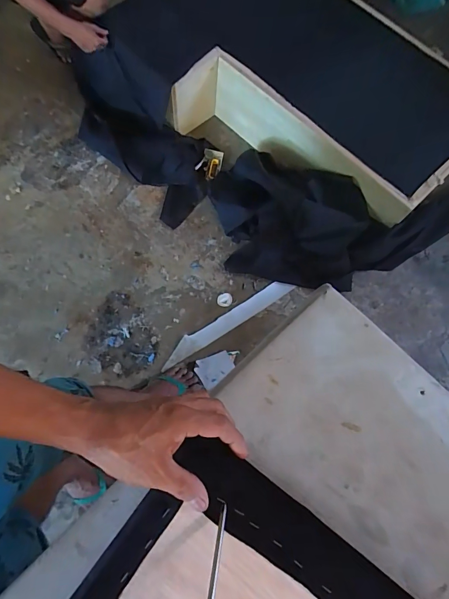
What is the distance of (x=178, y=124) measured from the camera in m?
1.57

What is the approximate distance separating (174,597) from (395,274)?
4.469 feet

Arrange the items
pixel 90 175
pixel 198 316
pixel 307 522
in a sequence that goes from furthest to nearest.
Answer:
pixel 90 175 → pixel 198 316 → pixel 307 522

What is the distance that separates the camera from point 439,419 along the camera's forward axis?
414 mm

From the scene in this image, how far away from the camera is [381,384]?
16.57 inches

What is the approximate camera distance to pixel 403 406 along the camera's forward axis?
1.360 ft

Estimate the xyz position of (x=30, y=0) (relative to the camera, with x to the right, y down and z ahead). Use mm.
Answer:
(-699, -1075, 1256)

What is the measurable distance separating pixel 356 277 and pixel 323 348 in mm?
1093

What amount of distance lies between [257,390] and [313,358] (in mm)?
78

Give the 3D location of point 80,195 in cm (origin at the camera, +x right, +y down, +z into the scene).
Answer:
(-58.8, -42.4, 142.6)

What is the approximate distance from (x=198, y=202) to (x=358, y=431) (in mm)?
1189

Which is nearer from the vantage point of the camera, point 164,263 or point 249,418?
point 249,418

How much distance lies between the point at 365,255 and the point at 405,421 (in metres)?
0.93

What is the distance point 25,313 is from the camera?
127.0 centimetres

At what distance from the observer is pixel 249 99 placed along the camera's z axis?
4.644 feet

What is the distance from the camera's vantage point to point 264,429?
398 mm

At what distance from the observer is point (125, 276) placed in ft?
4.33

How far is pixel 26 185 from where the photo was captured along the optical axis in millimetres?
1441

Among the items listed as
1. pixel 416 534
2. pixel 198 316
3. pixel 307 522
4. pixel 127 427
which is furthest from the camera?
pixel 198 316

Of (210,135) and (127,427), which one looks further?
(210,135)

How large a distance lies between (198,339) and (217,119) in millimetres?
1026

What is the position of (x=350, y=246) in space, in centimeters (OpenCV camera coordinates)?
(44.8, -18.9, 124.1)
